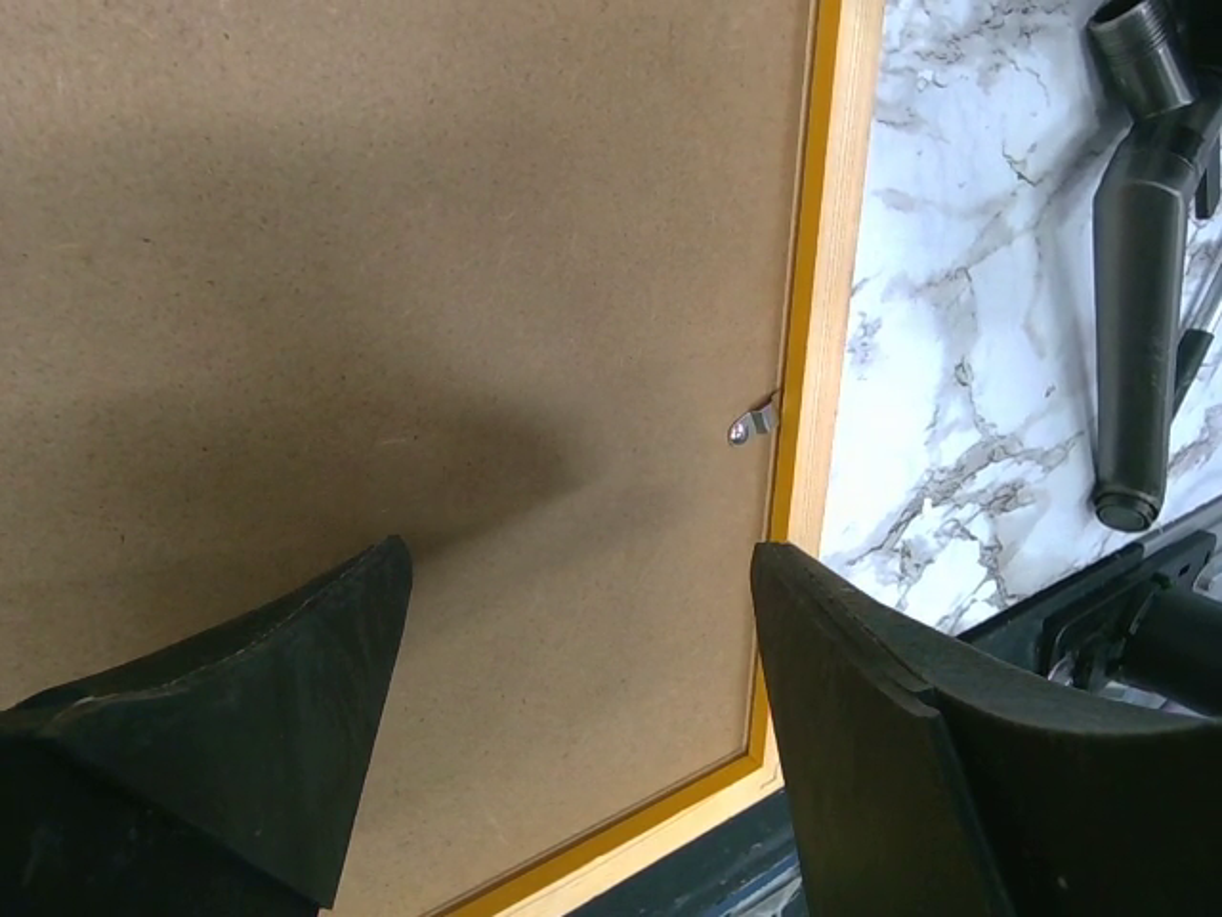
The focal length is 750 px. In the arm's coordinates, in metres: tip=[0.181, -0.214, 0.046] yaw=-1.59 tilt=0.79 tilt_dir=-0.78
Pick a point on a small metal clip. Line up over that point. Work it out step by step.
Small metal clip: pixel (760, 419)
Going straight down, the gripper lands at: (526, 522)
Error right in the image ≈ 0.069 m
Error up in the image ≈ 0.013 m
Image right, in the arm's axes = (cos(yaw), sin(yaw)) = (cos(-1.59), sin(-1.59)) = (-0.019, -1.000)
Image up, in the arm's axes = (-sin(yaw), cos(yaw)) = (1.000, -0.019)
Move = error right × image right + error up × image up = 0.069 × (-0.019, -1.000) + 0.013 × (1.000, -0.019) = (0.012, -0.069) m
Goal = tip + move = (0.181, -0.214) + (0.012, -0.069) = (0.193, -0.283) m
Distance to move = √(0.012² + (-0.069)²) = 0.070 m
Already lined up (within 0.02 m)? 0.070 ≥ 0.02, so no
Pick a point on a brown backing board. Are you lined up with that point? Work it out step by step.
Brown backing board: pixel (363, 272)
Going straight down, the gripper lands at: (526, 522)
Error right in the image ≈ -0.031 m
Error up in the image ≈ 0.055 m
Image right, in the arm's axes = (cos(yaw), sin(yaw)) = (cos(-1.59), sin(-1.59)) = (-0.019, -1.000)
Image up, in the arm's axes = (-sin(yaw), cos(yaw)) = (1.000, -0.019)
Move = error right × image right + error up × image up = -0.031 × (-0.019, -1.000) + 0.055 × (1.000, -0.019) = (0.056, 0.030) m
Goal = tip + move = (0.181, -0.214) + (0.056, 0.030) = (0.237, -0.184) m
Distance to move = √(0.056² + 0.030²) = 0.064 m
Lined up (within 0.02 m)? 0.064 ≥ 0.02, so no
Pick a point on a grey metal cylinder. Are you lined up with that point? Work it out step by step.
Grey metal cylinder: pixel (1135, 33)
Going straight down, the gripper lands at: (526, 522)
Error right in the image ≈ 0.219 m
Error up in the image ≈ 0.119 m
Image right, in the arm's axes = (cos(yaw), sin(yaw)) = (cos(-1.59), sin(-1.59)) = (-0.019, -1.000)
Image up, in the arm's axes = (-sin(yaw), cos(yaw)) = (1.000, -0.019)
Move = error right × image right + error up × image up = 0.219 × (-0.019, -1.000) + 0.119 × (1.000, -0.019) = (0.115, -0.221) m
Goal = tip + move = (0.181, -0.214) + (0.115, -0.221) = (0.296, -0.435) m
Distance to move = √(0.115² + (-0.221)²) = 0.249 m
Lined up (within 0.02 m)? 0.249 ≥ 0.02, so no
